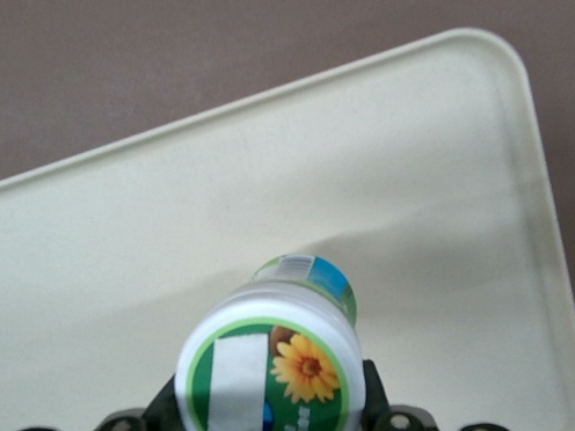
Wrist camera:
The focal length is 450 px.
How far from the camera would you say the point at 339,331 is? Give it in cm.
about 12.2 cm
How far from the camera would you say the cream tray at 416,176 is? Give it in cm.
about 24.4 cm
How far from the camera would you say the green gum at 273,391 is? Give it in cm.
about 12.3 cm
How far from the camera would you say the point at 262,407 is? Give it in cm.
about 12.3 cm
